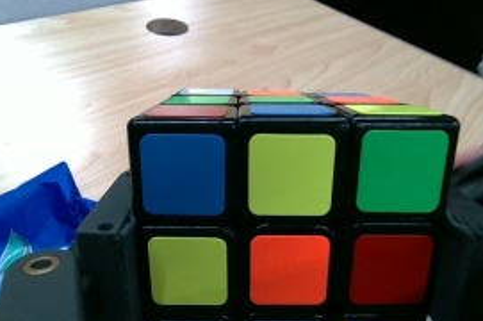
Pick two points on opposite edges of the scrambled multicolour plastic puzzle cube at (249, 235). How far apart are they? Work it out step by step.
True span ~ 5.6 cm
Opposite edges: (138, 234), (437, 239)
Apparent span = sqrt((437 - 138)**2 + (239 - 234)**2) = 299 px
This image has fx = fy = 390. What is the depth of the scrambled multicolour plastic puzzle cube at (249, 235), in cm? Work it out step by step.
Depth = focal length * true span / apparent span = 390 * 5.6 / 299 = 7.3 cm
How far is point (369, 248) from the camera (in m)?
0.07
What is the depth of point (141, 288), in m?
0.08
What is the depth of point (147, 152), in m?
0.07
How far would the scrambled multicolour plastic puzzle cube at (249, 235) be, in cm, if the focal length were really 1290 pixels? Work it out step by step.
Depth = focal length * true span / apparent span = 1290 * 5.6 / 299 = 24.2 cm
